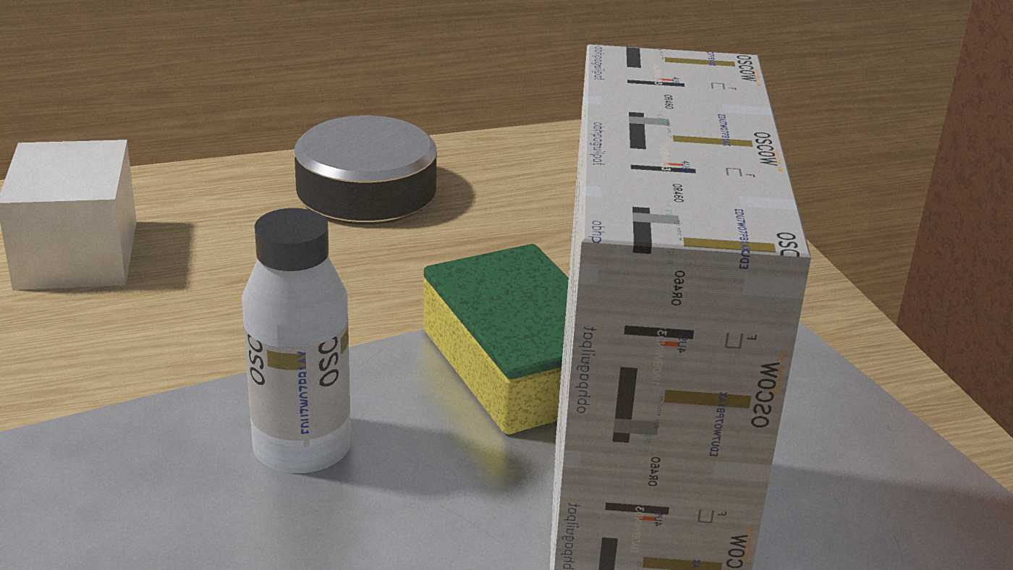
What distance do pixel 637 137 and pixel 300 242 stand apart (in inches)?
6.34

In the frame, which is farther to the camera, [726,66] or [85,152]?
[85,152]

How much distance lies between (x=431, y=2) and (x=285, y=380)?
313.3 centimetres

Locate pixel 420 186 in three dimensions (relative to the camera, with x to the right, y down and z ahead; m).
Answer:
(-0.051, -0.058, 0.784)

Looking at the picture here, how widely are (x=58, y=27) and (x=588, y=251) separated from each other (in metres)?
3.218

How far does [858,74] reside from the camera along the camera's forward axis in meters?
3.286

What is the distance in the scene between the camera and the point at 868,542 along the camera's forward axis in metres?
0.566

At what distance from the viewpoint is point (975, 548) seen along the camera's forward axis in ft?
1.855

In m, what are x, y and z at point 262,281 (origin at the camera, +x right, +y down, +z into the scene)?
(-0.101, -0.002, 0.548)

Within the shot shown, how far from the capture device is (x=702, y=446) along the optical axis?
0.418 m

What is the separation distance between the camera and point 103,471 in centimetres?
58.3

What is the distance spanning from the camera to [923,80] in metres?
3.268

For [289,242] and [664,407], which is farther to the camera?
[289,242]

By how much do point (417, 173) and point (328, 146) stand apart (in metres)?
0.058

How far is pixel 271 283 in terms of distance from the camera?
545 millimetres

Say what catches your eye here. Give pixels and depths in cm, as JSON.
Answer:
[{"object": "bottle", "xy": [297, 345], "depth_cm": 55.2}, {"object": "can", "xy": [365, 169], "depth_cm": 76.6}]

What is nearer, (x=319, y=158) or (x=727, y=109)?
(x=727, y=109)

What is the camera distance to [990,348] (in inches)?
40.49
